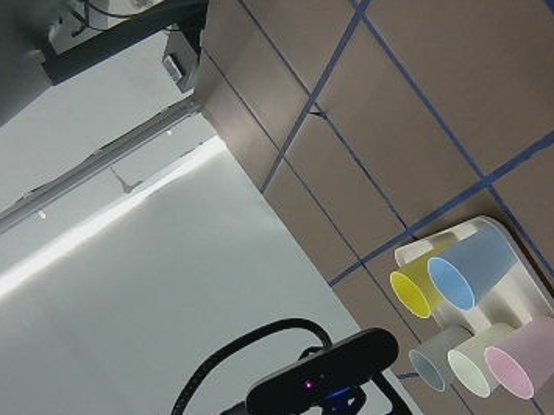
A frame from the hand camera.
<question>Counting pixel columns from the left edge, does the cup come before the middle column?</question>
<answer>No</answer>
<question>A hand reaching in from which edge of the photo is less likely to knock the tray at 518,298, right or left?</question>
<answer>Left</answer>
